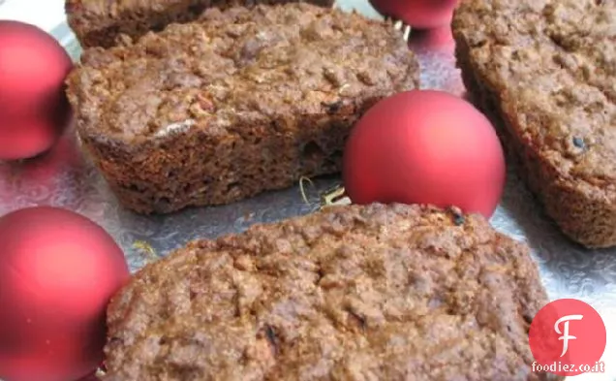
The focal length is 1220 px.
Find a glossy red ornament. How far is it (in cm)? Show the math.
Location: (424, 154)
Endpoints: (347, 146), (504, 162)
Size in pixels = √((504 - 347)² + (162 - 146)²) = 158 px
Real size ≈ 6.0 cm
Depth = focal length × real size / size in pixels = 1220 × 6.0 / 158 = 46.3 cm
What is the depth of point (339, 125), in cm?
50.1
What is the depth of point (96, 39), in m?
0.547
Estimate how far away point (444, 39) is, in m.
0.594
